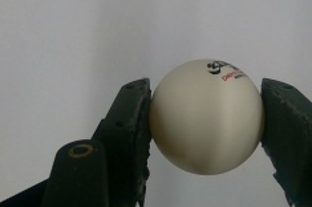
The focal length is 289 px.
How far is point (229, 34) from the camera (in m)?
0.292
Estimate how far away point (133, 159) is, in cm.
6.8
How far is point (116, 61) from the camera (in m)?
0.317
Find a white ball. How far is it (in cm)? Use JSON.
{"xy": [206, 117], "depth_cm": 7.5}
